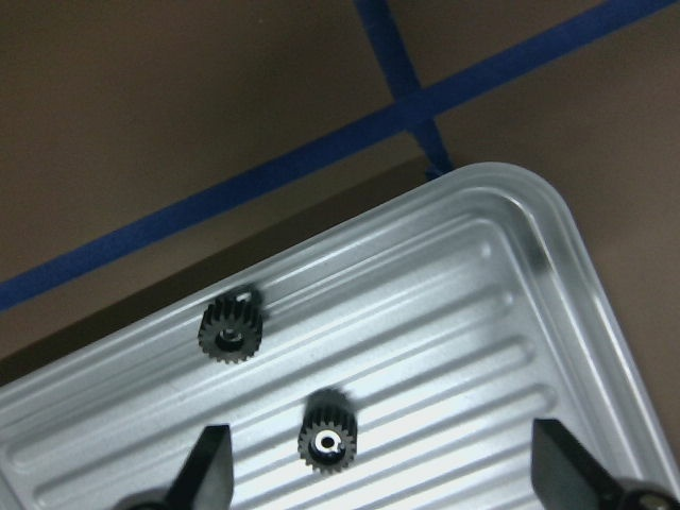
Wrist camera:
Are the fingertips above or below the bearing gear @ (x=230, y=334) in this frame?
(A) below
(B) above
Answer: (A) below
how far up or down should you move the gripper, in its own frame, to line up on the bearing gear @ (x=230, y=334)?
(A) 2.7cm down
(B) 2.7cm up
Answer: (B) 2.7cm up
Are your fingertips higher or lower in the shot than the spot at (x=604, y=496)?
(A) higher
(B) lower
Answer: (A) higher
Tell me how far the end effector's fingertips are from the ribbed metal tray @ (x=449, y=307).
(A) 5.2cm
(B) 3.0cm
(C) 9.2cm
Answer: (A) 5.2cm
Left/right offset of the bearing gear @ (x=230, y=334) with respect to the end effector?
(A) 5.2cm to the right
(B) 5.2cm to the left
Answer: (B) 5.2cm to the left
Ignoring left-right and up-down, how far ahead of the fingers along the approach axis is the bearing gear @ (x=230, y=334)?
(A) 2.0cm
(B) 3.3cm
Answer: (A) 2.0cm
